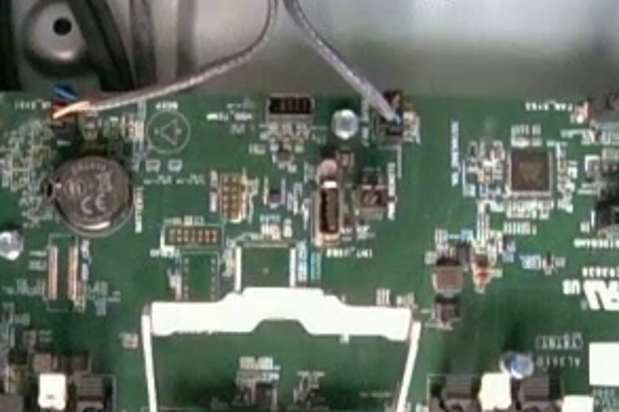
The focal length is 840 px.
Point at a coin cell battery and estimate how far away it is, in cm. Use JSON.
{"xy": [96, 186], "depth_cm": 23.2}
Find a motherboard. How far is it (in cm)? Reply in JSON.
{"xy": [535, 258], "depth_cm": 23.2}
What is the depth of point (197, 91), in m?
0.250
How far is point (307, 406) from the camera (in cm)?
23.1
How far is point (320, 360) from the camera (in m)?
0.232
